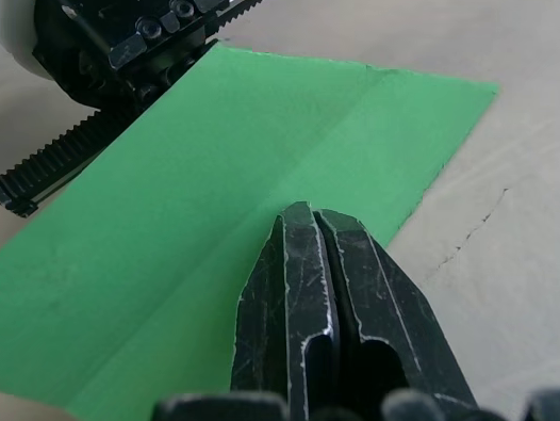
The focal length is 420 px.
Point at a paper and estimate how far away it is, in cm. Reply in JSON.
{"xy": [100, 316], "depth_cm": 9.6}
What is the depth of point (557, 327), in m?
0.10
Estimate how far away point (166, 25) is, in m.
0.11
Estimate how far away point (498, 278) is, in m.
0.11
